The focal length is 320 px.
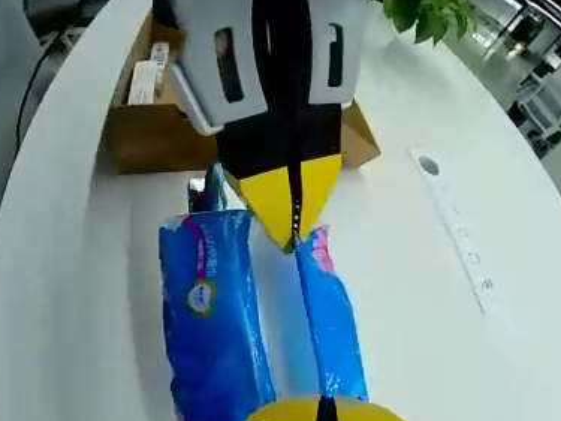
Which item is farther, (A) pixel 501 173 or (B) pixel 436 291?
(A) pixel 501 173

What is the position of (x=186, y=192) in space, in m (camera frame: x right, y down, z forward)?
(-0.099, -0.020, 0.322)

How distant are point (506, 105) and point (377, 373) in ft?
13.976

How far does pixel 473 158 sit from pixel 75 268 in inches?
26.43

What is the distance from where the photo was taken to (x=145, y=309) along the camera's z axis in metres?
0.244

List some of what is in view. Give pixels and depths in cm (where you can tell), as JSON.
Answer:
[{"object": "brown cardboard shoe box", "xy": [141, 134], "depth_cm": 27.8}, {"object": "round white table", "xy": [492, 358], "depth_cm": 29.7}, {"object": "small cable port", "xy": [428, 165]}, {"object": "blue pack", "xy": [211, 336], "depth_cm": 12.6}]

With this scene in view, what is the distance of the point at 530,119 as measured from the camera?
232.0cm

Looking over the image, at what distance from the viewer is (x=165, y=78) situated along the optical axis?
0.400 m

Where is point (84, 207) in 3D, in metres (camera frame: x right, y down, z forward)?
(-0.203, -0.009, 0.280)

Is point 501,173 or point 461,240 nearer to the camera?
point 461,240

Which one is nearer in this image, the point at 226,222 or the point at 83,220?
the point at 226,222

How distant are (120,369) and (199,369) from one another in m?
0.143

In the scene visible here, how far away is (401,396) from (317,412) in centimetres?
22.7

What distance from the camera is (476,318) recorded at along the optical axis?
0.326 metres

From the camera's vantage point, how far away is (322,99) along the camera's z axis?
4.75 inches

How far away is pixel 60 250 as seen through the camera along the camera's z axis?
24.8 cm

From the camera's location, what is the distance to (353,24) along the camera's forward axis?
0.110 m

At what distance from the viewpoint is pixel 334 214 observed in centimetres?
35.6
